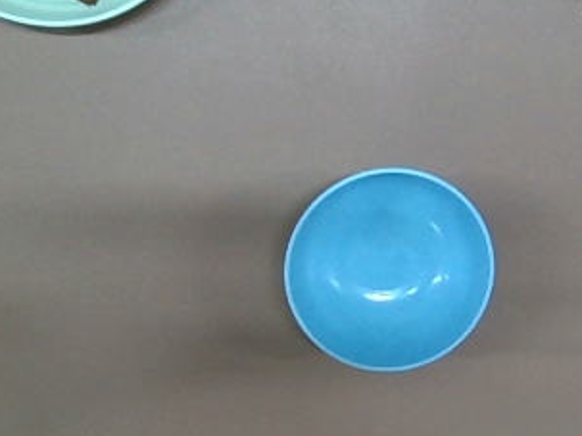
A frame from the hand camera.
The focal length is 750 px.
If you measured straight from the blue bowl at (x=388, y=271) to the point at (x=22, y=4) with a ruler, what would you get in mm? 289
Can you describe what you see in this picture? An empty blue bowl sits on a plain greyish-brown surface, with part of a pale green dish holding something brown at the top left edge.
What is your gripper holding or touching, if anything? Nothing that can be seen; no gripper is in view
Is the point at (x=465, y=191) at less than 1000 mm from the camera? yes
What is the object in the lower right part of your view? A blue bowl
Depth of the point at (x=400, y=325) from the viewer in mm? 515
